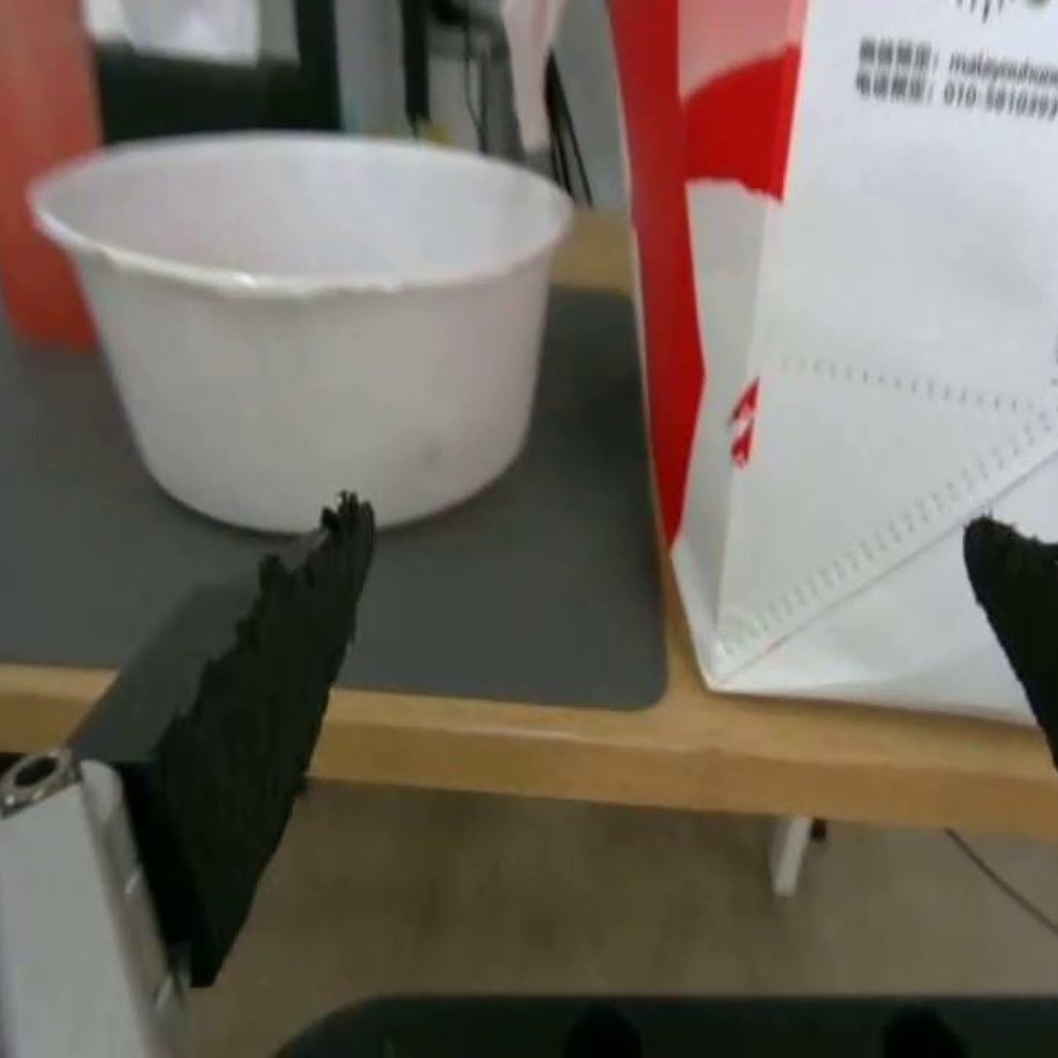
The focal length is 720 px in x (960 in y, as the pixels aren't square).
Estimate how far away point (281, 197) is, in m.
0.422
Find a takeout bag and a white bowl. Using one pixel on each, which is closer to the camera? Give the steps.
Takeout bag: at (963, 338), depth ≈ 21.5 cm
White bowl: at (301, 316), depth ≈ 25.2 cm
Depths: 21.5 < 25.2
Closer: takeout bag
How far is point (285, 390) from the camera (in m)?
0.267
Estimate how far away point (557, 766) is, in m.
0.259
